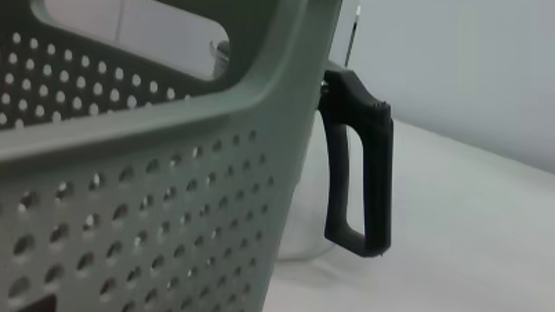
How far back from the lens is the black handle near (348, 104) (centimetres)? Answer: 48.1
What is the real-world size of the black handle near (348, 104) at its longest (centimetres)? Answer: 10.4
